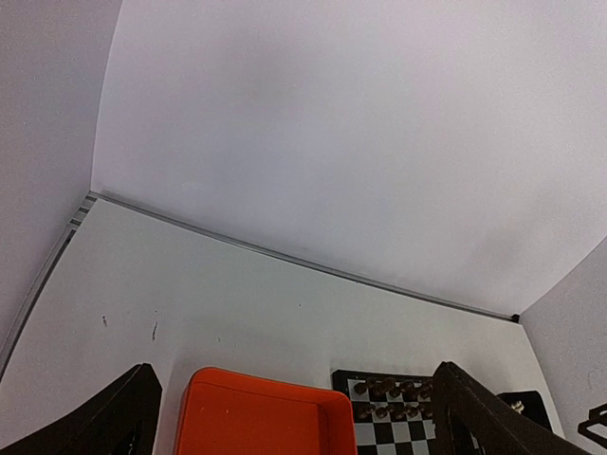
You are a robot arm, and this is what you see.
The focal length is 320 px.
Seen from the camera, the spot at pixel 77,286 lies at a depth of 34 centimetres.
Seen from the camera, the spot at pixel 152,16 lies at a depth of 31 centimetres.
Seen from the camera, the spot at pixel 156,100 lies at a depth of 38 centimetres.
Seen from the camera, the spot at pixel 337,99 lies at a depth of 40 centimetres.
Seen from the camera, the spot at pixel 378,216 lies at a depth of 53 centimetres.
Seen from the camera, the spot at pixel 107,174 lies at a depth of 45 centimetres.
